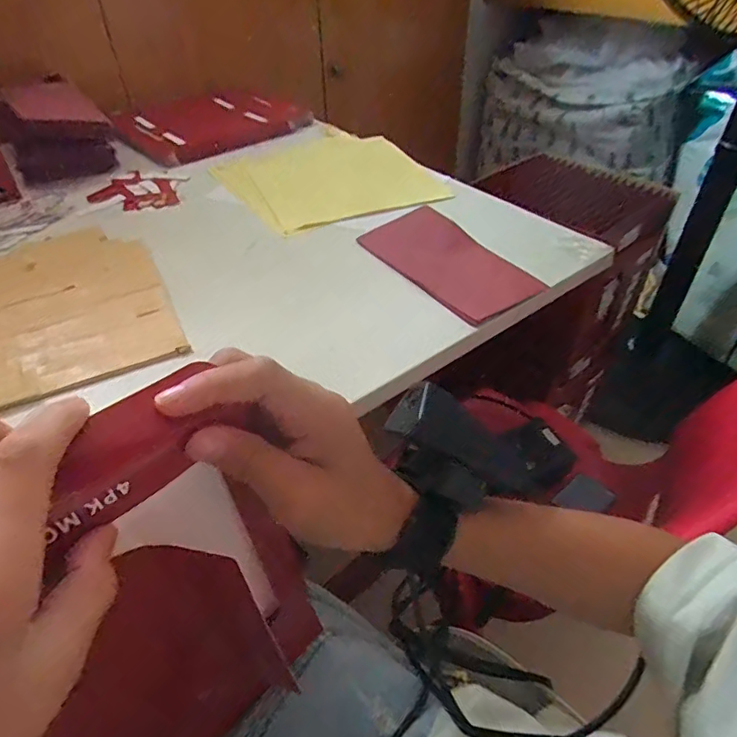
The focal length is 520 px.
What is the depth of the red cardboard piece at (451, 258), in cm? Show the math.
Edge pixels: (357, 240), (545, 290)
True span: about 19.1 cm
Span in the image = sqrt((545 - 357)^2 + (290 - 240)^2) = 195 px
Depth = focal length * true span / span in the image = 520 * 19.1 / 195 = 50.9 cm
